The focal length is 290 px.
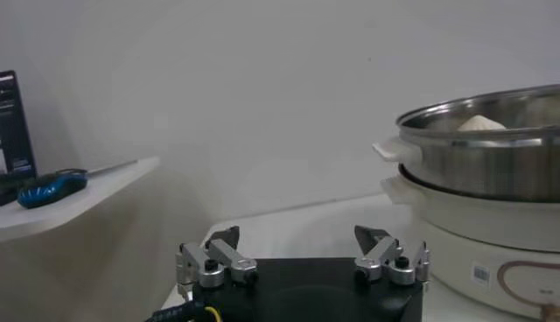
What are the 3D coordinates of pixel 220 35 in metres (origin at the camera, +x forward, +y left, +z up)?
(0.647, 0.142, 0.290)

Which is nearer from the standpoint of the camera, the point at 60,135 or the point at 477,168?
the point at 477,168

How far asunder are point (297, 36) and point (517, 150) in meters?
0.50

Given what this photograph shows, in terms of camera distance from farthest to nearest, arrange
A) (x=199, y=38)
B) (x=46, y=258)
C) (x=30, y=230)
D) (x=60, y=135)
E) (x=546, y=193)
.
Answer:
1. (x=46, y=258)
2. (x=60, y=135)
3. (x=199, y=38)
4. (x=30, y=230)
5. (x=546, y=193)

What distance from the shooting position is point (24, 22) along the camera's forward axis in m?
0.66

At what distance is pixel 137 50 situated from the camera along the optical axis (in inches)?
26.16

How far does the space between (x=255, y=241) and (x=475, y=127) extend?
1.509 feet

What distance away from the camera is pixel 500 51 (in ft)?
2.05

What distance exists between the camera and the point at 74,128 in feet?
2.37

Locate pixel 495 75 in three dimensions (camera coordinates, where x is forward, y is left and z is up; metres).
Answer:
(0.639, -0.479, 0.198)

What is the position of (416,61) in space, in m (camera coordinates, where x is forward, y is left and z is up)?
(0.640, -0.301, 0.229)

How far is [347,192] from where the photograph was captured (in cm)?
73.3

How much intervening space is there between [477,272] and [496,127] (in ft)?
0.73

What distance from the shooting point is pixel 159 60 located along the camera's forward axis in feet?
2.19

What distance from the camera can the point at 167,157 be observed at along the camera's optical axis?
0.73 m

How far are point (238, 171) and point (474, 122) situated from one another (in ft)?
1.67

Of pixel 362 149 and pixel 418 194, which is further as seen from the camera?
pixel 362 149

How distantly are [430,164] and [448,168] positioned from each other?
23 millimetres

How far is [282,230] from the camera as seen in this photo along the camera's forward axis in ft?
2.12

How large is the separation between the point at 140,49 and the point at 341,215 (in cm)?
60.5

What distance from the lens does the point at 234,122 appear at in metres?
0.70

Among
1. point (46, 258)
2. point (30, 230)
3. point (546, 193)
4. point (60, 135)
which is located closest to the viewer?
point (546, 193)

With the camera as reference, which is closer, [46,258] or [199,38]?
[199,38]
